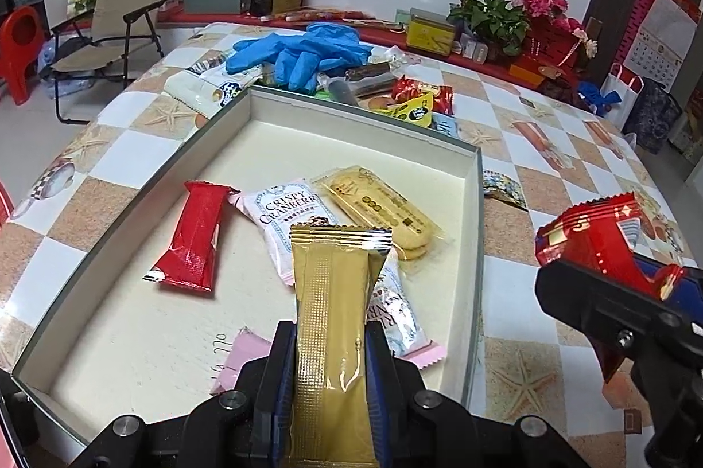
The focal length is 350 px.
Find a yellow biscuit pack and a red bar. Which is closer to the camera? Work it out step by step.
Yellow biscuit pack: pixel (383, 211), depth ~ 22.3 cm
Red bar: pixel (194, 243), depth ~ 18.9 cm
Compare the depths: 18.9 < 22.3
Closer to the camera: red bar
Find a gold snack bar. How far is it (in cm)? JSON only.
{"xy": [334, 312], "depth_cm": 11.5}
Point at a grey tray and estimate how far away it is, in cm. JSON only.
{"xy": [475, 254], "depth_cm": 19.3}
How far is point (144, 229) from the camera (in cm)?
20.4
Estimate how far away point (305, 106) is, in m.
0.281
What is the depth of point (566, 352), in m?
0.189
